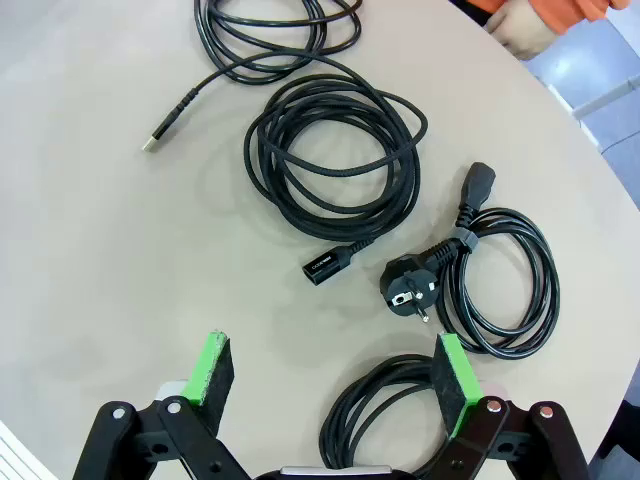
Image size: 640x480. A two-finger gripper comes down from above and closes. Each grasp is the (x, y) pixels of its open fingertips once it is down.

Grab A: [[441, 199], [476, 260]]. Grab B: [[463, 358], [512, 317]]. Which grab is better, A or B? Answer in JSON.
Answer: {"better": "A", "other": "slips"}

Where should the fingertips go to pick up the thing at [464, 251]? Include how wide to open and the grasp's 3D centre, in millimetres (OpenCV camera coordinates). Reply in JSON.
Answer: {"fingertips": [[488, 301], [489, 371]], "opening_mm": 58, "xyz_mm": [137, 72, 270]}

